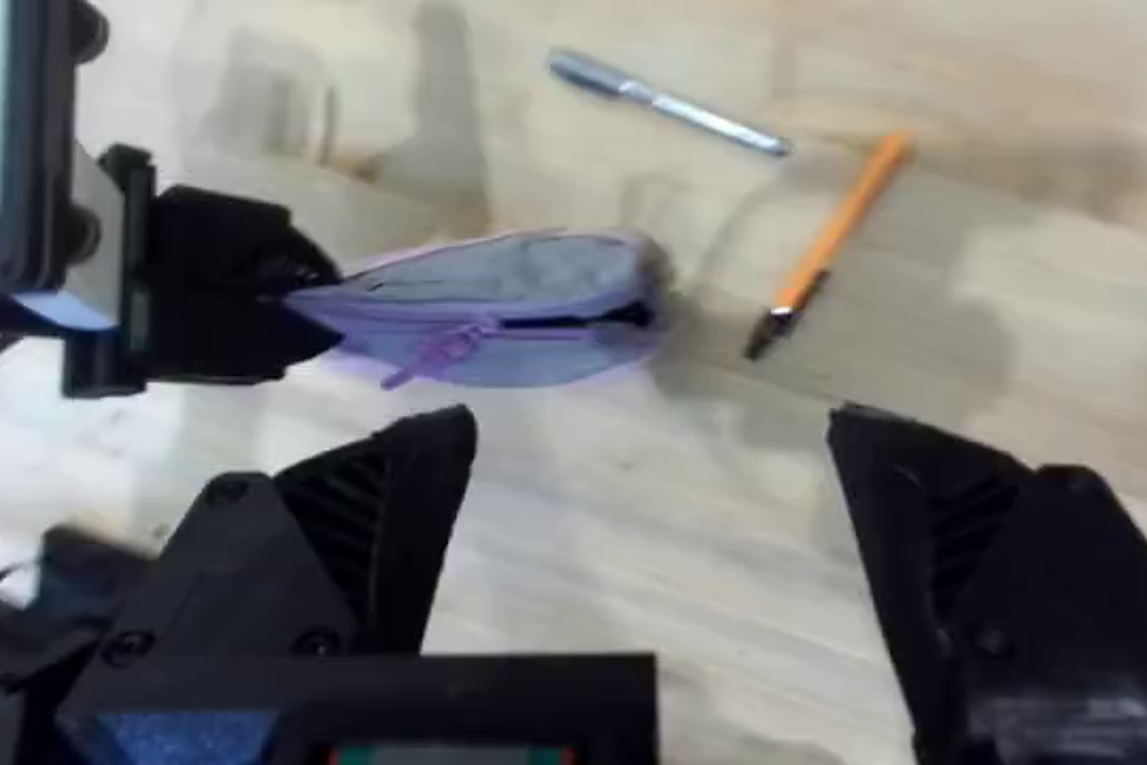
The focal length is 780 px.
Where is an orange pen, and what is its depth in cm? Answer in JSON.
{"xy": [808, 277], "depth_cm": 43.0}
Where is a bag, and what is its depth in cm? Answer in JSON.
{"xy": [515, 309], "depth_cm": 37.3}
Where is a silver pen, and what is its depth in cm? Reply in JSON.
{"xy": [576, 66], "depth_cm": 42.8}
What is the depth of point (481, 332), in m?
0.379
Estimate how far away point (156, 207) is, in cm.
33.1
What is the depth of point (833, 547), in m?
0.468
